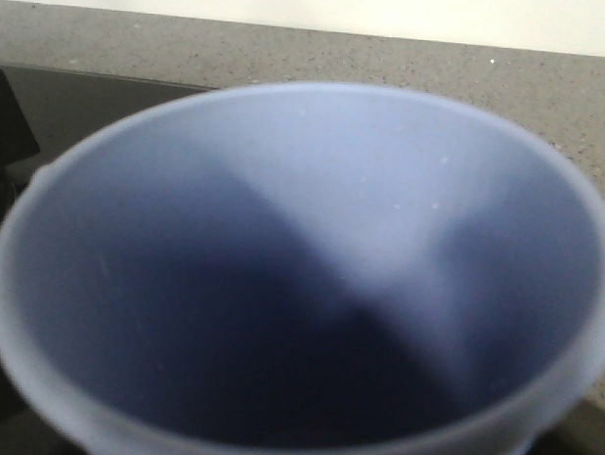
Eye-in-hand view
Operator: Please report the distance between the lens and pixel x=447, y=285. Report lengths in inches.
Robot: 4.4in
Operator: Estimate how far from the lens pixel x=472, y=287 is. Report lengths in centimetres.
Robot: 10.7cm
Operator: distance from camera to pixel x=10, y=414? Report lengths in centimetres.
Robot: 17.3cm
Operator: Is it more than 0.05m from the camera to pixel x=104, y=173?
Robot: yes
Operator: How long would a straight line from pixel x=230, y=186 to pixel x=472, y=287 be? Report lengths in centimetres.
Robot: 6.5cm
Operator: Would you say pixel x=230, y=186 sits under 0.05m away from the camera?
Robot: no
